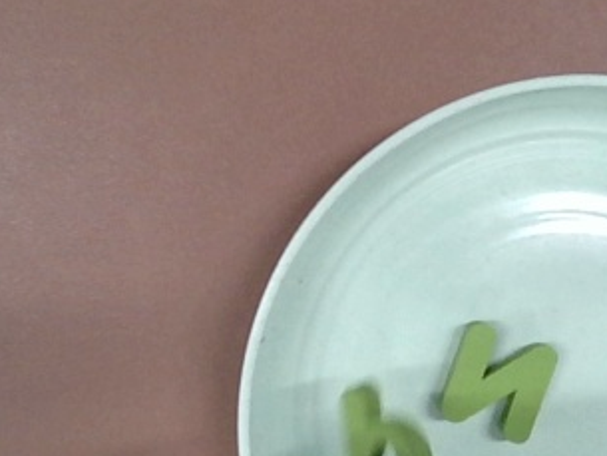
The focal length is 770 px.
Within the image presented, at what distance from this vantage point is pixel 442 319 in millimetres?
235

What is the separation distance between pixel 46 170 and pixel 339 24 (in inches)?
3.88

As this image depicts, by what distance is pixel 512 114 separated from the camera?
21.8 cm

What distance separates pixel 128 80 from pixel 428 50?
0.301 ft

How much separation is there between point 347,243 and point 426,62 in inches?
2.49

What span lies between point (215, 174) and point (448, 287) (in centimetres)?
7.9

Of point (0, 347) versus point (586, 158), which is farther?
point (0, 347)

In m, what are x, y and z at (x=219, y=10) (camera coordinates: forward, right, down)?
(0.243, -0.024, -0.066)

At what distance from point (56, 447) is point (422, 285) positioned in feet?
0.403

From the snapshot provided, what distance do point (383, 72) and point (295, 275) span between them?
0.232ft

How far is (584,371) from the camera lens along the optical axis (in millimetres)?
233

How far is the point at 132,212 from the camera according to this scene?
0.802 feet

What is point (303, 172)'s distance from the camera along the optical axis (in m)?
0.242

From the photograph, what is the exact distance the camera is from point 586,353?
233mm

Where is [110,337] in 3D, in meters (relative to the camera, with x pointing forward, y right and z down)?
(0.245, -0.058, 0.034)

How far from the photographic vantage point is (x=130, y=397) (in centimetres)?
24.6

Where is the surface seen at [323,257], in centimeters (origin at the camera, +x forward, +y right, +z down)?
(22.2, 0.6, 0.9)

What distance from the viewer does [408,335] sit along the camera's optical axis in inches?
9.24

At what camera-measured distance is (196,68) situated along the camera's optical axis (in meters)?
0.243
